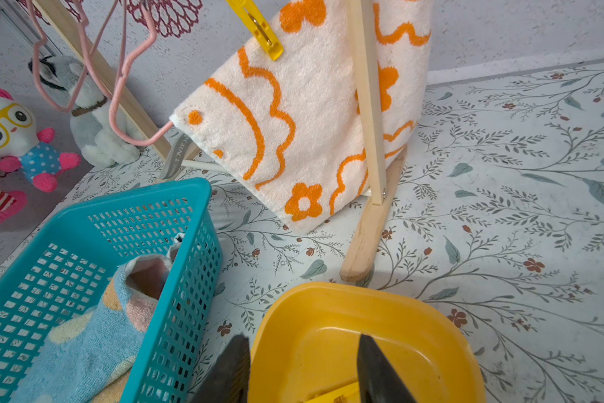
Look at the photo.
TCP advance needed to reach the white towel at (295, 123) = 0.19 m.
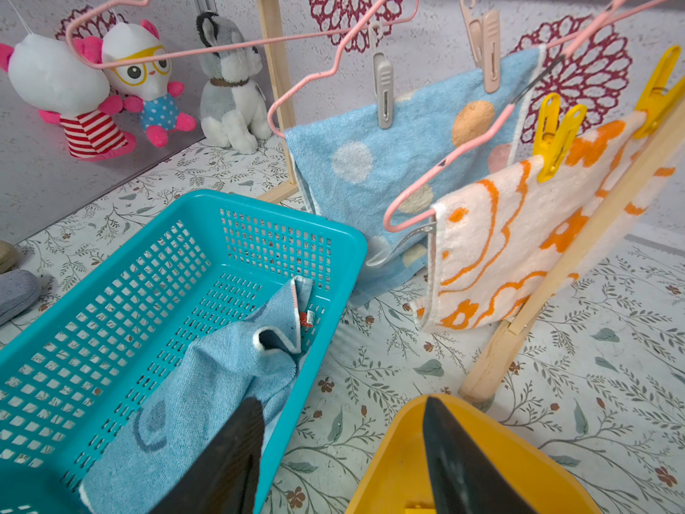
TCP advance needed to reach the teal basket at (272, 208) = 0.28 m.
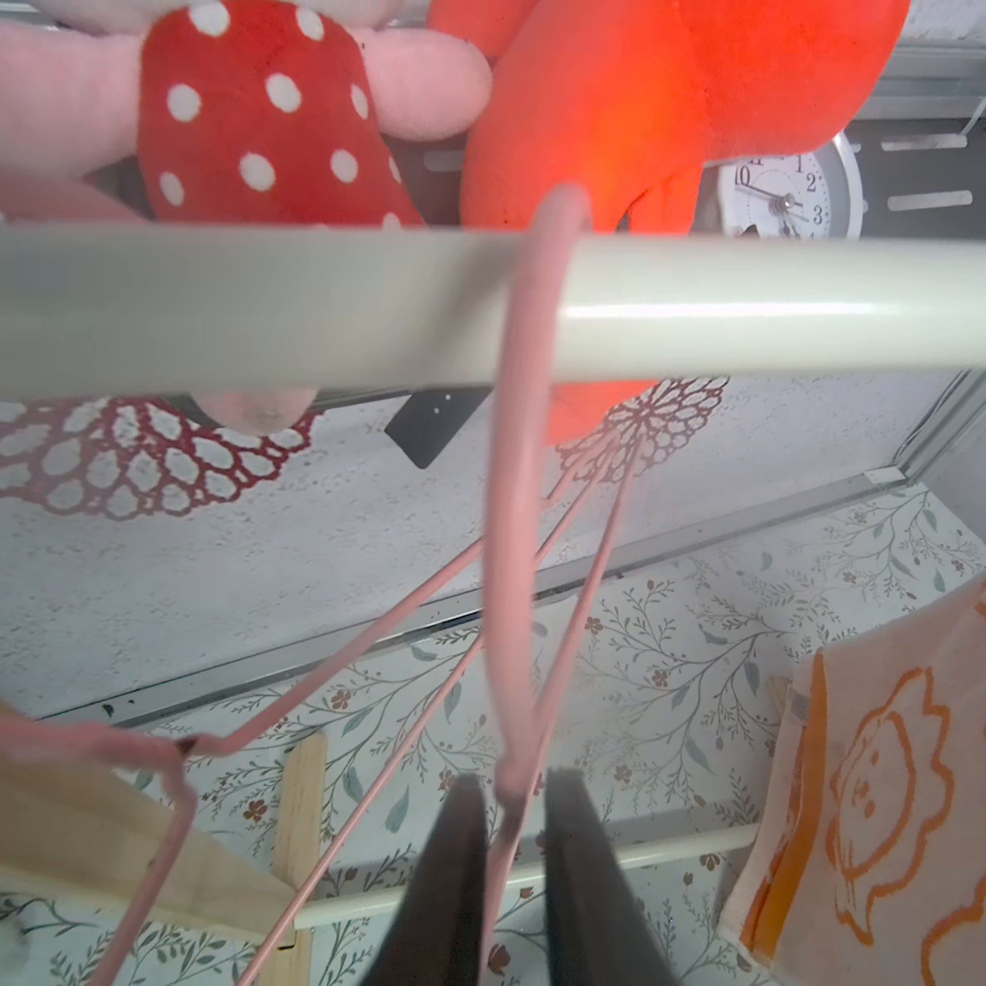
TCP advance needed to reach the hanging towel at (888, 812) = 0.15 m.
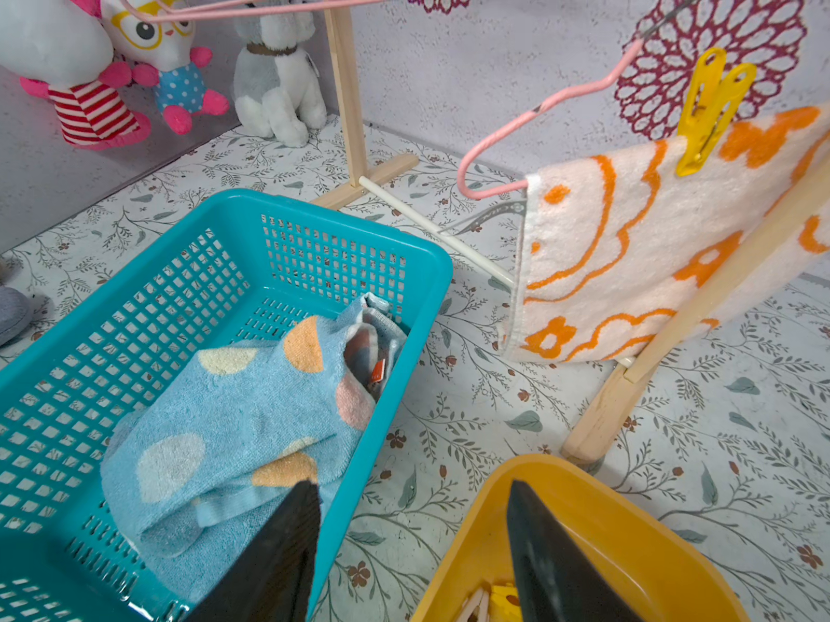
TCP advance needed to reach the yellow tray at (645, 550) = 0.08 m.
